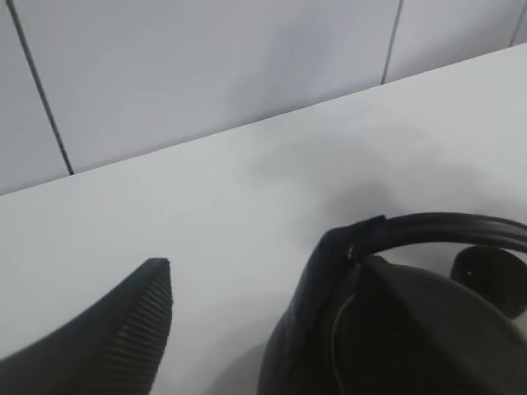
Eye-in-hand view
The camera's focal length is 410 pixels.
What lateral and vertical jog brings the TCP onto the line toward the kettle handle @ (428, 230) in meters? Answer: right: 0.053 m, up: 0.011 m
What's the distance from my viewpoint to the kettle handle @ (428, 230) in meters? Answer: about 0.130 m
